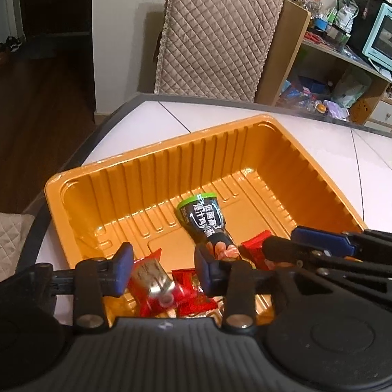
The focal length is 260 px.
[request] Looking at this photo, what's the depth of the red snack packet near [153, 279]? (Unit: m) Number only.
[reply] 0.200
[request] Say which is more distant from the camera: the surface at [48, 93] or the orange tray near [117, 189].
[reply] surface at [48, 93]
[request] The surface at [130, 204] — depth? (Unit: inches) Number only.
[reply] 10.0
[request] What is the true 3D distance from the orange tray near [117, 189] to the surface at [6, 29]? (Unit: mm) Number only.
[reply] 2842
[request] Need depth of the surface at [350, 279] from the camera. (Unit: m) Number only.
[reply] 0.110
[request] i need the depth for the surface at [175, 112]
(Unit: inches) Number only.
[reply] 15.1
